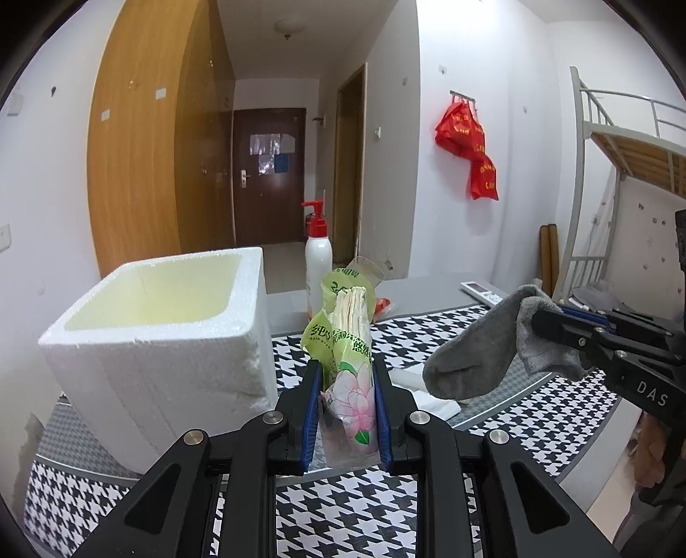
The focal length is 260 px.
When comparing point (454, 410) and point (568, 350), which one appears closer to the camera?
point (568, 350)

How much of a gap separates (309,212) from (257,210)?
0.764 m

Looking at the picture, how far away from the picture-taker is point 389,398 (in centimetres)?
8.8

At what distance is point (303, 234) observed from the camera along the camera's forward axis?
3.870 metres

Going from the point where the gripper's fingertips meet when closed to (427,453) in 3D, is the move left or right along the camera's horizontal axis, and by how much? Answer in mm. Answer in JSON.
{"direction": "right", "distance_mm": 24}

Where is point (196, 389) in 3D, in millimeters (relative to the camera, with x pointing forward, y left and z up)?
(129, 86, -53)

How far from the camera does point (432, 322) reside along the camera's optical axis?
0.449m

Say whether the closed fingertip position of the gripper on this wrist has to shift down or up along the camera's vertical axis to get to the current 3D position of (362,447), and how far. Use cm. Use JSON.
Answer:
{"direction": "down", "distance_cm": 1.9}

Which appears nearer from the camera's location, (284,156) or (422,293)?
(422,293)

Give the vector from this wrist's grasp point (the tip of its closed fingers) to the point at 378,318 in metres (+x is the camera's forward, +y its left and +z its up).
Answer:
(0.319, -0.057, 0.000)

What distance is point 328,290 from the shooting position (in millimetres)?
124

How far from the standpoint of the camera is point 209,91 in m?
1.408

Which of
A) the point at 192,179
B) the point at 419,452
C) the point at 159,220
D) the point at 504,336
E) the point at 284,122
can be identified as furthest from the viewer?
the point at 284,122

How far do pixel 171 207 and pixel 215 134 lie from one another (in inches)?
56.75

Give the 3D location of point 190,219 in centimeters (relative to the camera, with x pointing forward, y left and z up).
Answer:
(135.5, 93.8, 47.8)

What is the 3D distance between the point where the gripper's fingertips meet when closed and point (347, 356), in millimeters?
37

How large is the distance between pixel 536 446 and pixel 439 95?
160.8 cm

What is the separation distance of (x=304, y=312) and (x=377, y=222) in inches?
59.94

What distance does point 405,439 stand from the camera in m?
0.073

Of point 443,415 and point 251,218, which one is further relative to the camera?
point 251,218

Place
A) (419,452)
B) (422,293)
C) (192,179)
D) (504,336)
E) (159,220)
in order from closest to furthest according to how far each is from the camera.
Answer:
(419,452)
(504,336)
(422,293)
(159,220)
(192,179)

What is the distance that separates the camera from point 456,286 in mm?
603

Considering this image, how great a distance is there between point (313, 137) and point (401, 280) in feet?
11.613

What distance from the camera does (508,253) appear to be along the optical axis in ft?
5.664

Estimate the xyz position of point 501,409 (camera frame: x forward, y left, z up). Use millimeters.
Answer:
(262, -192, -136)

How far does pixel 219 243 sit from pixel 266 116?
6.844 feet

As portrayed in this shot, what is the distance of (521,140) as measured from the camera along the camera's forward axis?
134.5 centimetres
